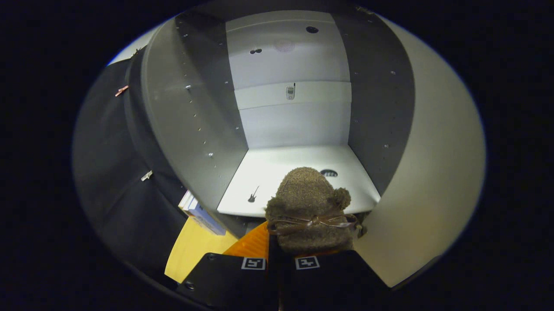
dist the spot at pixel (318, 224) to the shoe cabinet seen at (299, 116)?

About 0.374 m

Depth comparison between the shoe cabinet seen at (299, 116) and the spot at pixel (177, 163): which is farther?

The shoe cabinet seen at (299, 116)

What depth would a depth sensor at the camera report for the spot at pixel (270, 240)?

About 0.091 m

Distance, the spot at pixel (213, 145) to the spot at pixel (359, 67)?

About 0.410 m

Camera-to-spot at pixel (229, 110) range?

About 0.364 m

Is the spot at pixel (274, 173) nearer the camera than the spot at pixel (318, 224), or is it the reverse?

The spot at pixel (318, 224)

For the log: distance between the spot at pixel (270, 240) and the spot at pixel (177, 163)?

About 0.187 m

